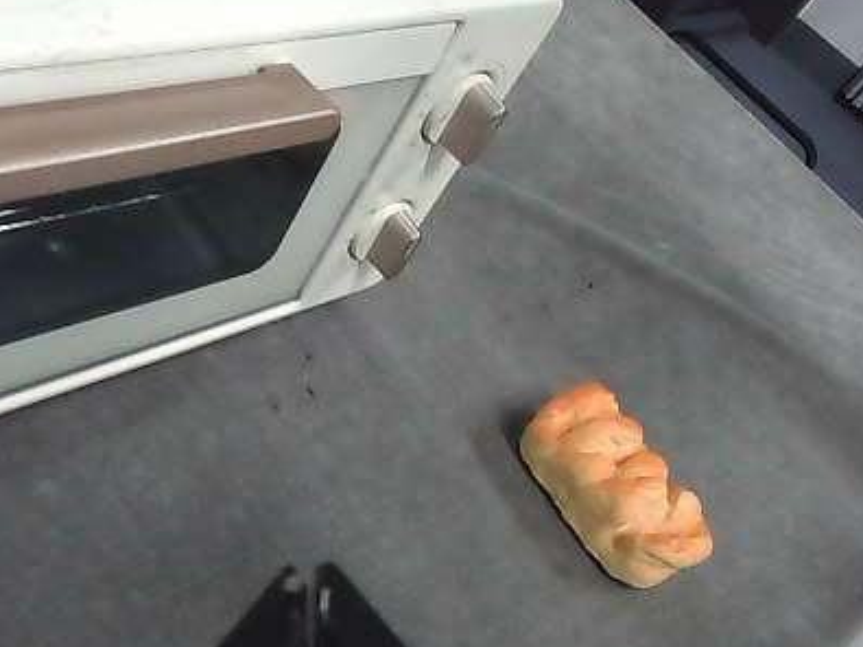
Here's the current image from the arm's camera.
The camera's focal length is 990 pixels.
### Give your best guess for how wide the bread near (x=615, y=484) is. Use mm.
About 60 millimetres.

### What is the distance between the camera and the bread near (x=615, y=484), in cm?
It's roughly 48.8 centimetres from the lens.

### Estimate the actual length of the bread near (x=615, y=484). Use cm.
Roughly 10.3 centimetres at its longest.

